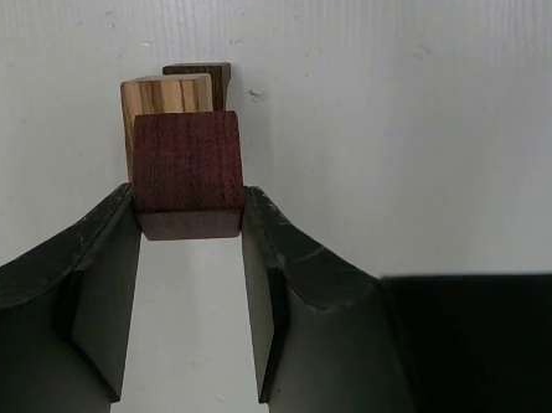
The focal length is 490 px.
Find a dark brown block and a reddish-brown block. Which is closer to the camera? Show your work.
Dark brown block: pixel (220, 71), depth ≈ 23.1 cm
Reddish-brown block: pixel (186, 154), depth ≈ 13.1 cm
Compare the depths: 13.1 < 23.1
Answer: reddish-brown block
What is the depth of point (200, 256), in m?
0.28
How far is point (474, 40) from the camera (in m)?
0.23
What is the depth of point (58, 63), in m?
0.27
